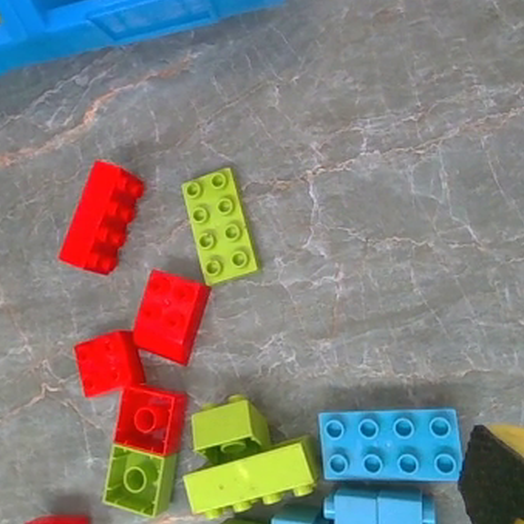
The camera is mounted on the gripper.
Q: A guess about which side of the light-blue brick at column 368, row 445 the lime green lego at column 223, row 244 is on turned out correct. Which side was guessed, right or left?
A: left
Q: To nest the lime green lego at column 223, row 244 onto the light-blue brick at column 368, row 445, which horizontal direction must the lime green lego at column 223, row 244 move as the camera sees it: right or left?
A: right
